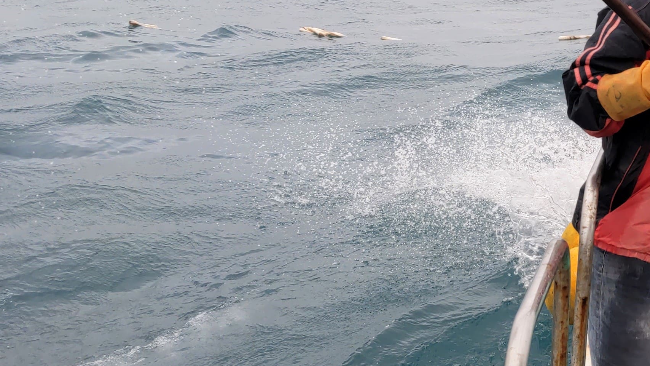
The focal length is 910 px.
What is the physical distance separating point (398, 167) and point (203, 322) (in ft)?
12.3

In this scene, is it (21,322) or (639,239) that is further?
(21,322)

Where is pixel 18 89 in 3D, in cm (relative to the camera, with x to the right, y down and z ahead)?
(-460, -145, 1504)

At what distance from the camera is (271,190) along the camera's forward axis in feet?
32.8

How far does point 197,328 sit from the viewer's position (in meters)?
7.21

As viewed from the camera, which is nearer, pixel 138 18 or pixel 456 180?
pixel 456 180

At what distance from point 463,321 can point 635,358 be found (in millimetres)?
4566

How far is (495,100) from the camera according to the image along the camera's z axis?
41.4ft

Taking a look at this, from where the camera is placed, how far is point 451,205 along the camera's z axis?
9.16 meters

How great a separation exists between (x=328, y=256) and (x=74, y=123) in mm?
5869

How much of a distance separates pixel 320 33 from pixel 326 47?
87cm

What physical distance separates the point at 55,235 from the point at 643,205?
24.5ft

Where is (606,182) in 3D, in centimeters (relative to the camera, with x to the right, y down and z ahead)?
(81, 0, 256)

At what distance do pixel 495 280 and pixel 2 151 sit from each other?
680 cm

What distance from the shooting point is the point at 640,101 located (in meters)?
2.19

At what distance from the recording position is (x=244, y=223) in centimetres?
914

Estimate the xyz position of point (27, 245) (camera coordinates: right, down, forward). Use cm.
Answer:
(-265, 55, 900)

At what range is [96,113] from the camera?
1339 centimetres

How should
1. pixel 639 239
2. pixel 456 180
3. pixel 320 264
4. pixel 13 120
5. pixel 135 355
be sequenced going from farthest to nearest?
pixel 13 120, pixel 456 180, pixel 320 264, pixel 135 355, pixel 639 239

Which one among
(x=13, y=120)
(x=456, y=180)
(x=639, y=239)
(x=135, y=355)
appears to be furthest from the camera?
(x=13, y=120)

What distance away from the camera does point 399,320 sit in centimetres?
713

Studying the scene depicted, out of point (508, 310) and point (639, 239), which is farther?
point (508, 310)

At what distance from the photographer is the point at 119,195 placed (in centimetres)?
1005
